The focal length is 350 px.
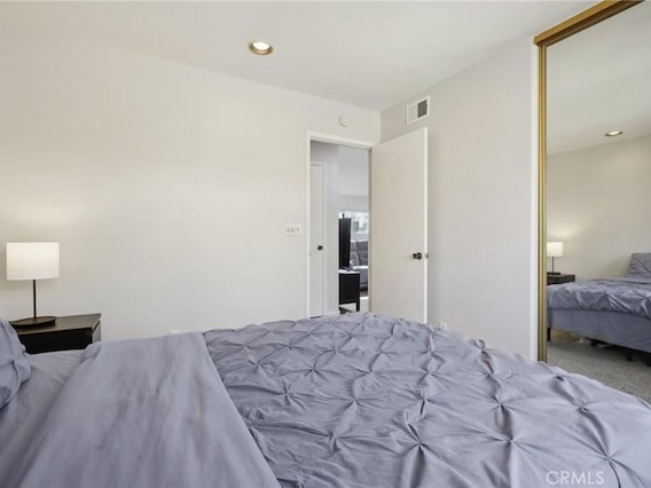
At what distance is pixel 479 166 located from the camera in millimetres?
2818

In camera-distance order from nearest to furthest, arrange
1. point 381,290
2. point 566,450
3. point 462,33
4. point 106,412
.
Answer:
point 566,450
point 106,412
point 462,33
point 381,290

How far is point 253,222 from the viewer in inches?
128

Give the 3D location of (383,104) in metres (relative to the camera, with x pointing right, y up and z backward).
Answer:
(0.63, 1.51, -3.74)

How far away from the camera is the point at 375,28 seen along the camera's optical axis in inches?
93.9

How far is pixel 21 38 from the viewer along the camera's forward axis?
8.05 ft

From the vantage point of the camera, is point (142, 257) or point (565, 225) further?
point (142, 257)

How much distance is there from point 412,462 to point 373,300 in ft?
10.6

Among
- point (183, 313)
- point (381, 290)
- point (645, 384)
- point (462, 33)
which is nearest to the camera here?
point (645, 384)

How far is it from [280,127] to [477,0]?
1902 millimetres

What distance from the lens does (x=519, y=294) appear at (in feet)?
8.20

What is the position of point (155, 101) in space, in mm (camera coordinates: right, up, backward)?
(-1367, 1149, -2842)

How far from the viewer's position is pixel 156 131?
285 cm

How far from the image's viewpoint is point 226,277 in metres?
3.11

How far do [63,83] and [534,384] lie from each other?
335cm

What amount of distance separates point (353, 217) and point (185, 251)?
676 centimetres

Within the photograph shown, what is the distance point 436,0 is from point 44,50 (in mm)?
2689

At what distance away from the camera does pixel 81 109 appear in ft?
8.59

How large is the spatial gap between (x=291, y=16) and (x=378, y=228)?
2156 mm

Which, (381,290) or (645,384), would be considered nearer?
(645,384)

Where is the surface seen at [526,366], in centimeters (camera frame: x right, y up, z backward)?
(71, -43, -120)

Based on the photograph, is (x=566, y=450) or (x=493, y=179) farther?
(x=493, y=179)

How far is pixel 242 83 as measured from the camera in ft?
10.5
